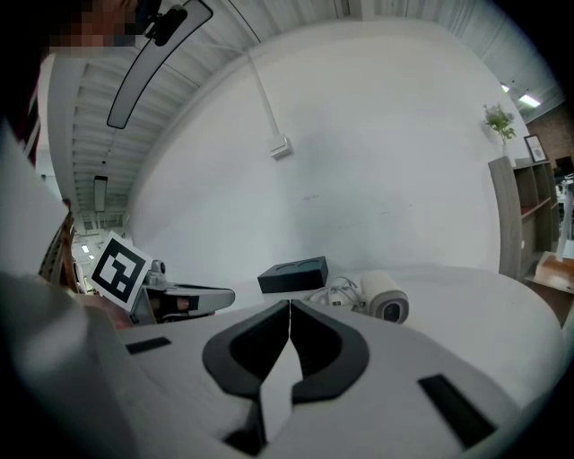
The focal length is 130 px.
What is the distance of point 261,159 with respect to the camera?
1.984 feet

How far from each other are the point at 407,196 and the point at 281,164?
0.536 meters

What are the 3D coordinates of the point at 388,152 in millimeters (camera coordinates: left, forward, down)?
(-389, 411, -302)

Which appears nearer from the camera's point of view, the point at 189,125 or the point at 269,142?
the point at 269,142

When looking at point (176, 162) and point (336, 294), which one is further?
point (176, 162)

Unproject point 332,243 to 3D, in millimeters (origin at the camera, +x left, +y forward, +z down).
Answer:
(-175, 523, 51)

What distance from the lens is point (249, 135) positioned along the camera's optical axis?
2.032 ft

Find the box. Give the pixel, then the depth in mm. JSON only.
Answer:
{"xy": [292, 273], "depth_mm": 441}

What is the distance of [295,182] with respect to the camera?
0.555m

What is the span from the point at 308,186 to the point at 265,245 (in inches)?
12.90

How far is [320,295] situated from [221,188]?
73.1 centimetres

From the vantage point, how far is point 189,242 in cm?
87.4

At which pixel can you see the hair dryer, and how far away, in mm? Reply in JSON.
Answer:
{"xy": [387, 298], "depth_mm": 167}

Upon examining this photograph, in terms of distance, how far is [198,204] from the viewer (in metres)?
0.801

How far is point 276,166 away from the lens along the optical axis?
22.83 inches

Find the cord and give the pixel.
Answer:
(334, 289)

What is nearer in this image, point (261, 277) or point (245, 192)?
point (261, 277)

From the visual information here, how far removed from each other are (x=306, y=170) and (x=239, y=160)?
1.250 ft

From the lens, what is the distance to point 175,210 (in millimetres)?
935

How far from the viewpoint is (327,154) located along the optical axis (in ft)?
1.627
